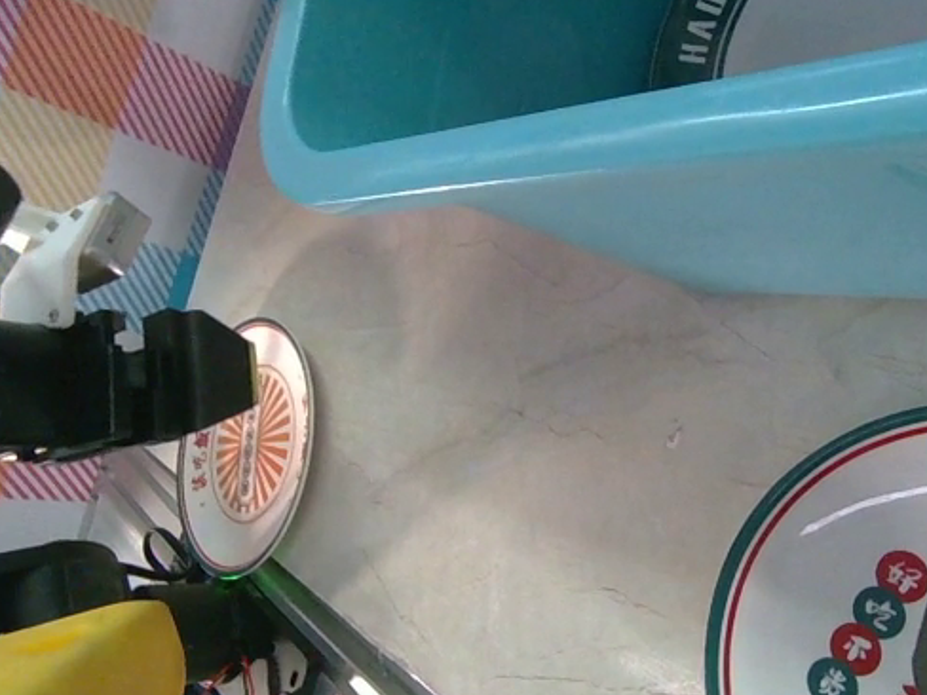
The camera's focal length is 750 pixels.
The forward distance from the fingertips along the approach axis to the bin at (466,40) is 20.6 cm.
The TCP must translate sideways to align with the bin at (466,40), by 2.6 cm to the left.
